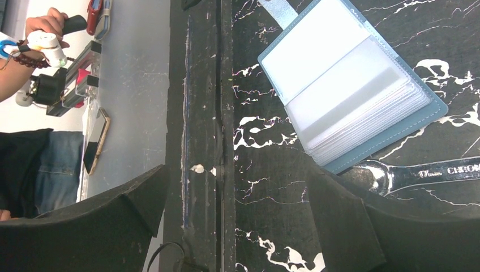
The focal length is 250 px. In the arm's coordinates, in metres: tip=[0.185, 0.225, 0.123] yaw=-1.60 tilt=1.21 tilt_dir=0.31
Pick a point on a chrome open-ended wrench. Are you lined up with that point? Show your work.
Chrome open-ended wrench: at (394, 178)
Going straight down, the gripper lands at: (315, 177)
Gap right in the picture ≈ 0.066 m
Gap up in the picture ≈ -0.004 m
Picture right, in the arm's axes = (cos(yaw), sin(yaw)) = (cos(-1.60), sin(-1.60)) = (-0.029, -1.000)
Picture up, in the arm's axes = (-sin(yaw), cos(yaw)) = (1.000, -0.029)
Move = gap right × picture right + gap up × picture up = 0.066 × (-0.029, -1.000) + (-0.004) × (1.000, -0.029) = (-0.006, -0.066) m
Goal = tip + move = (0.185, 0.225) + (-0.006, -0.066) = (0.179, 0.159) m
Length of the move = √((-0.006)² + (-0.066)²) = 0.066 m
Lined up (within 0.02 m)? 0.066 ≥ 0.02, so no
